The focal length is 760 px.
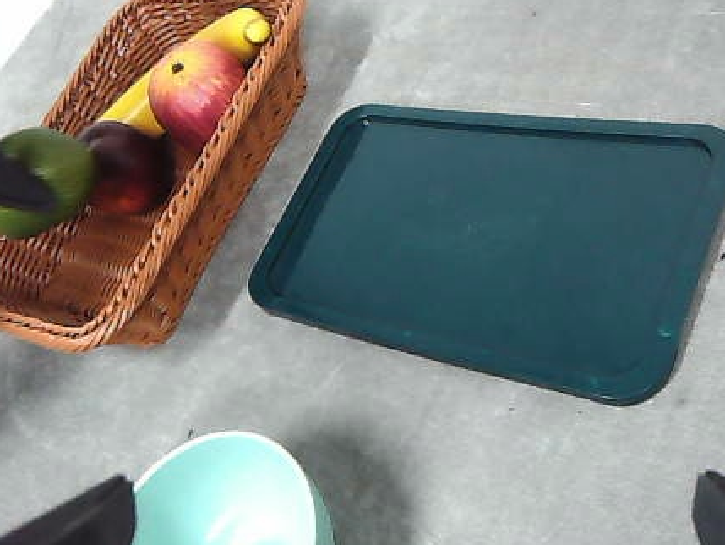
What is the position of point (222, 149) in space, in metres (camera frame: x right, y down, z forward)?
(-0.086, -0.075, 0.483)

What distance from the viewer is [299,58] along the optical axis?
22.38 inches

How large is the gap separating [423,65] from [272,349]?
0.750ft

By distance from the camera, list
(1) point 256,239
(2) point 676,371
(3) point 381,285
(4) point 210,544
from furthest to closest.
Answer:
(1) point 256,239 → (3) point 381,285 → (4) point 210,544 → (2) point 676,371

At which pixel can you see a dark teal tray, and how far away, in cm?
(502, 249), 42.5 cm

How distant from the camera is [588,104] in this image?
0.457 metres

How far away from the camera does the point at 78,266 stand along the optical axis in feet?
1.894

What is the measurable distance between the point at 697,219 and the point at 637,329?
0.216 ft

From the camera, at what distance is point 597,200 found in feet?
1.358

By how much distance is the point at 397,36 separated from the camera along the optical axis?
57.1 cm

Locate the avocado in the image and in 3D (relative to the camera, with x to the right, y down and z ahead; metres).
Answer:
[66,170], at (-0.184, -0.063, 0.496)

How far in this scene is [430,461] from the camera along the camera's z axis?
14.96 inches

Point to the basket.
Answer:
(115, 285)

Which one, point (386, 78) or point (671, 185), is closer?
point (671, 185)

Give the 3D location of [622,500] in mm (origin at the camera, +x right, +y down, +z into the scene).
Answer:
(116, 101, 328)

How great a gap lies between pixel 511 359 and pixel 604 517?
0.298 feet

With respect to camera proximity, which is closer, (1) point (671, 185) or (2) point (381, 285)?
(1) point (671, 185)

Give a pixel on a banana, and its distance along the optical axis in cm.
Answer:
[234,34], 54.3 cm

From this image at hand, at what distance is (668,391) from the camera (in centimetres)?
34.4

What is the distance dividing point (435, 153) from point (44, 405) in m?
0.311

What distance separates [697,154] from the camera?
0.400 m
